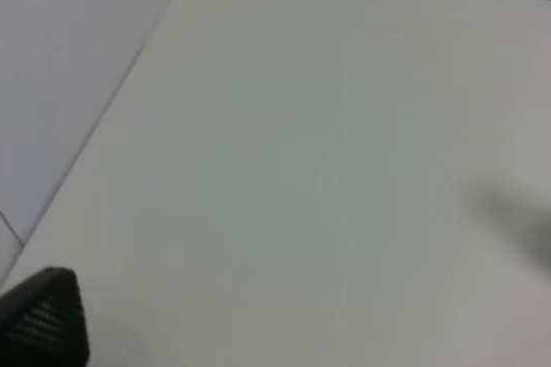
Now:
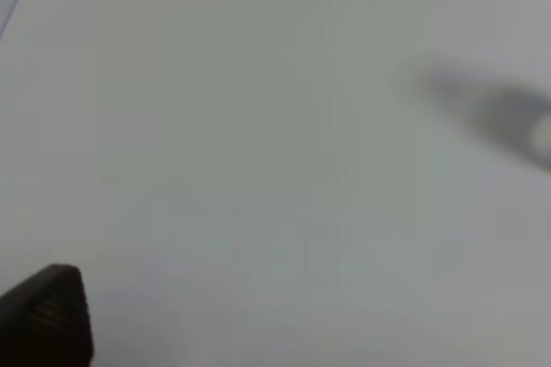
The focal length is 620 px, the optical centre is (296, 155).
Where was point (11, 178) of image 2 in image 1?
[83, 284]
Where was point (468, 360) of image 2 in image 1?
out of view
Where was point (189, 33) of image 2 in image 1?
[257, 160]
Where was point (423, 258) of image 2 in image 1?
out of view
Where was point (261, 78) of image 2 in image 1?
[319, 210]
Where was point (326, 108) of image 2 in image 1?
[379, 247]
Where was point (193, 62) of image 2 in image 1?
[259, 189]
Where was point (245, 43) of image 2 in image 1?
[308, 174]
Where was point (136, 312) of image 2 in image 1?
out of view
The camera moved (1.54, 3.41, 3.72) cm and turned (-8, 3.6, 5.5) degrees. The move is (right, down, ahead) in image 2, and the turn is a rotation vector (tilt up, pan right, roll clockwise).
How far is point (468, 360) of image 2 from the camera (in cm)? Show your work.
Same point in image 1: out of view, so can't triangulate
Depth by eye ≈ 36.9 cm
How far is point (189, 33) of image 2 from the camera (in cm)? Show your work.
Same point in image 1: (257, 160)
Lens distortion: small
With the camera's turn undone = (257, 160) rotated by (8, -3.6, -5.5) degrees = (214, 79)
Disparity in y = 79 − 33 = 46 px
Pixels from centre = 79 − 155 = -76 px
Depth = (focal length × move down − pixels from centre × move ahead) ÷ disparity = (620 × 3.41 − (-76) × 3.72) ÷ 46 = (2114.2 − (-282.72)) ÷ 46 = 2396.92 ÷ 46 = 52.1 cm
